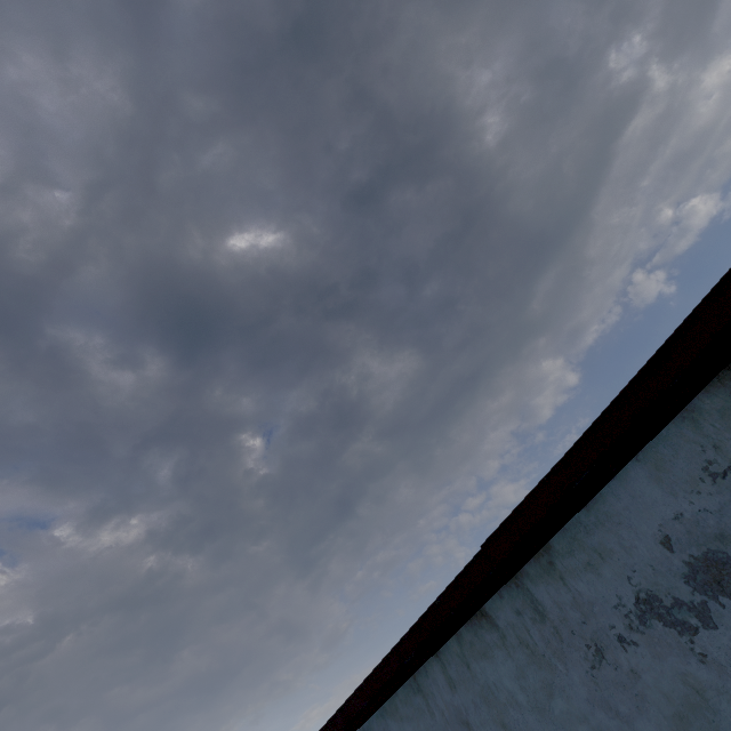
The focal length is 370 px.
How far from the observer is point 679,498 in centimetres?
197

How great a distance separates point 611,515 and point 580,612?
2.23 feet

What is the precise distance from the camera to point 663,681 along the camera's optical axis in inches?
77.5

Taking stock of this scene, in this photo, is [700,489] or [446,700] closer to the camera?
[700,489]

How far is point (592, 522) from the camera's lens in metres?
2.30

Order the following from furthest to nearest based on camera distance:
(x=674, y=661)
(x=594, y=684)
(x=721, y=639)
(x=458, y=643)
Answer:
(x=458, y=643) → (x=594, y=684) → (x=674, y=661) → (x=721, y=639)

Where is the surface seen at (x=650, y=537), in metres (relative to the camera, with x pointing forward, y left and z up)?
(2.06, -1.60, -0.97)

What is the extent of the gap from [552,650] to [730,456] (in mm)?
1684

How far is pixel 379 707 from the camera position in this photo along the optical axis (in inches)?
150

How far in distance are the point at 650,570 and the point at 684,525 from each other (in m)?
0.33

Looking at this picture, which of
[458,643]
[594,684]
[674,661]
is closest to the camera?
[674,661]

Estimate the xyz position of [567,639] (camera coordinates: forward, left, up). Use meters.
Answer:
(2.38, -1.31, -1.78)

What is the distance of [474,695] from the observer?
291 cm

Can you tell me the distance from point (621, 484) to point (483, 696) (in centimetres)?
206

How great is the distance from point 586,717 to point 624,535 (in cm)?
118

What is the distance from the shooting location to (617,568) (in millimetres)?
2178

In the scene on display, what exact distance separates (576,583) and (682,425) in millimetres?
1196

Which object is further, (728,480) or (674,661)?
(674,661)

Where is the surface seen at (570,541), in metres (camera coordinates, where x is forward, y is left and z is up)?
(2.40, -1.35, -1.16)

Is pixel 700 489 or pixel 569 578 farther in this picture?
pixel 569 578

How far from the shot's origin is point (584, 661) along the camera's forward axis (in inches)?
90.0

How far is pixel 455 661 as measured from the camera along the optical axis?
308 centimetres

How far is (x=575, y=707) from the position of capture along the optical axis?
7.57 feet
